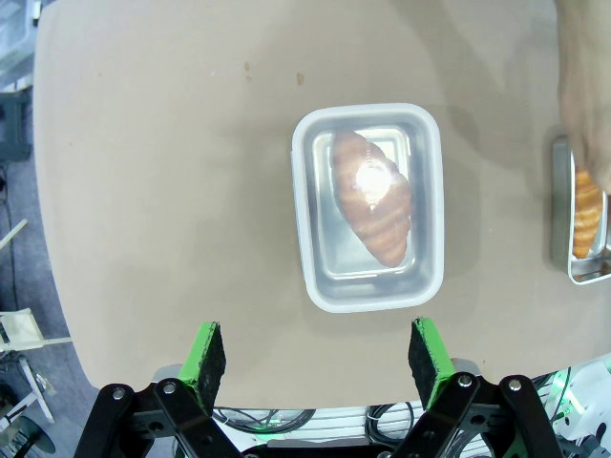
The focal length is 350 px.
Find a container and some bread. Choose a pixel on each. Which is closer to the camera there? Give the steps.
Container: at (347, 281), depth: about 38.7 cm
Bread: at (374, 196), depth: about 31.6 cm
Compare the depths: 31.6 < 38.7
Closer to the camera: bread
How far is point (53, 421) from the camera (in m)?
1.623
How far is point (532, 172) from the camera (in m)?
0.345
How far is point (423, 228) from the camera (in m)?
0.342
